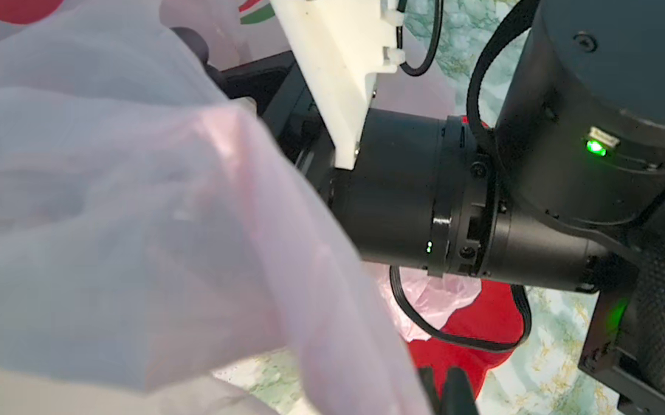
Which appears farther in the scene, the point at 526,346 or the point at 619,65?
the point at 526,346

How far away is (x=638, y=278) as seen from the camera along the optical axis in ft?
0.491

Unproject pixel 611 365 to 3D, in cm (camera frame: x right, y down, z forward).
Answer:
(9.2, 4.9, 15.9)

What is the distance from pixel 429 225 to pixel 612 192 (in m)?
0.065

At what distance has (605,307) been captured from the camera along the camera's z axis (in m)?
0.172

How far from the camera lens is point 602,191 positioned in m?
0.126

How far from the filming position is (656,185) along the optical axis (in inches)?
4.72

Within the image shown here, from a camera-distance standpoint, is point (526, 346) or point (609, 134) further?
point (526, 346)

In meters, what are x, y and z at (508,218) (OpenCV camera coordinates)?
(0.063, 0.004, 0.170)

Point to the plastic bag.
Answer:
(65, 189)

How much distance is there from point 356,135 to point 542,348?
1.617 feet

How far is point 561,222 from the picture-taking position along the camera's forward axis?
0.147 m

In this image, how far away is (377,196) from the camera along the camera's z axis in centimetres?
17.5

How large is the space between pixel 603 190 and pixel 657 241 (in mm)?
33

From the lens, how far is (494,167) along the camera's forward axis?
0.558 feet

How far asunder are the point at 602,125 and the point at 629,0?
0.038 m

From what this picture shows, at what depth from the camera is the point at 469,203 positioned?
6.73 inches
